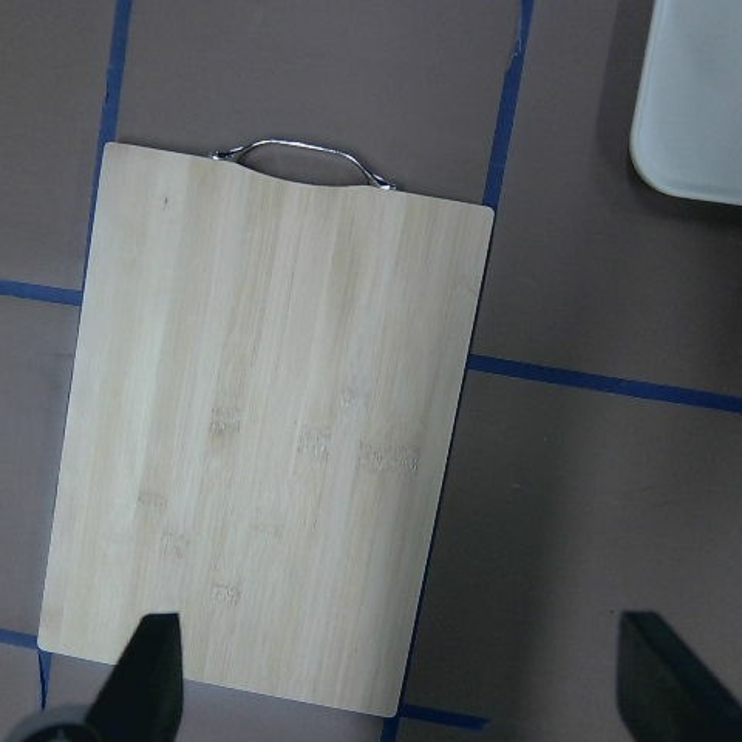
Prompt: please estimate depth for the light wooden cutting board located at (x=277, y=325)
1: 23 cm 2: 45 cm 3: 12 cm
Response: 2: 45 cm

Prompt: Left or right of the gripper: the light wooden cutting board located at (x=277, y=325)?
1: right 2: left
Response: 2: left

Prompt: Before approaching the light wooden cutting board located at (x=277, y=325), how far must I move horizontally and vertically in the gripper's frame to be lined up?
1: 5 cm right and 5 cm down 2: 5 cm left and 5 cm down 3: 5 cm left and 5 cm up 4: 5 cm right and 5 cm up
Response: 3: 5 cm left and 5 cm up

